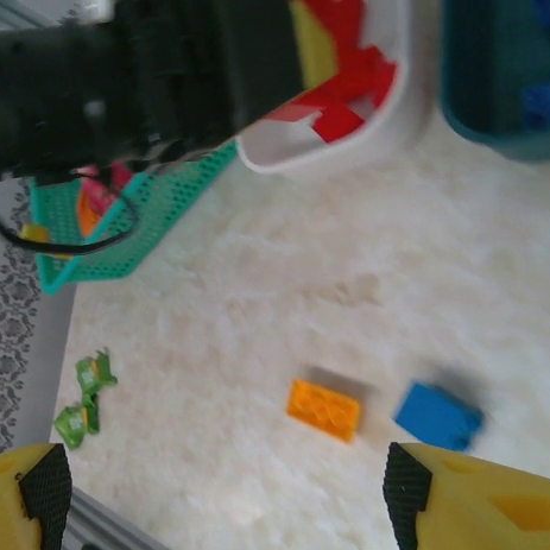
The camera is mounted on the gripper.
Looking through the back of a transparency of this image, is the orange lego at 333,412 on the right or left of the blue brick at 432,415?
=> Right.
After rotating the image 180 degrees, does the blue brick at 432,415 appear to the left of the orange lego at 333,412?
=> Yes.
